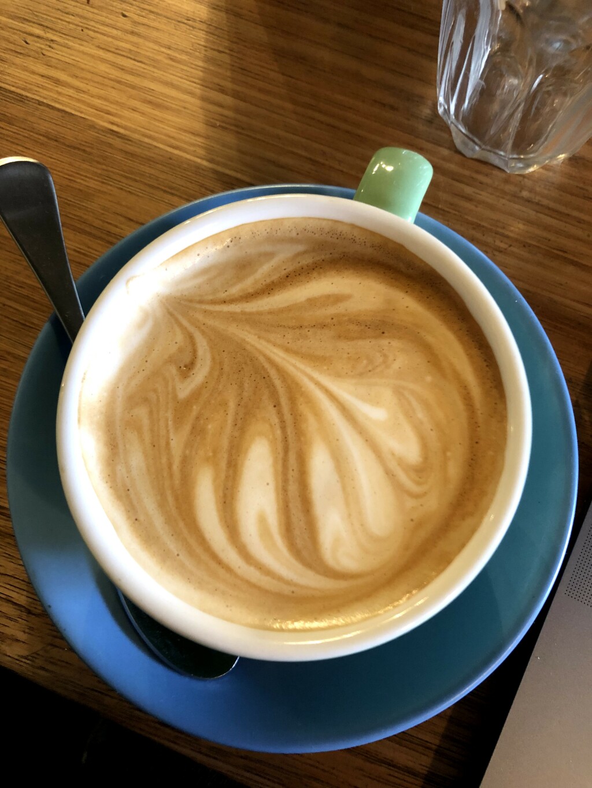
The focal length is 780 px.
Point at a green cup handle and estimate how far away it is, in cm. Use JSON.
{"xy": [395, 182], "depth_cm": 19.2}
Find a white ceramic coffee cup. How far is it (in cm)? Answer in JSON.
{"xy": [266, 639], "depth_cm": 17.3}
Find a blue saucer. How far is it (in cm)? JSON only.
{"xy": [295, 686], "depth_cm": 19.8}
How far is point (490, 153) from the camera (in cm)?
22.9
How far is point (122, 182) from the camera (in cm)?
22.8
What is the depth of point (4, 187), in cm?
19.0
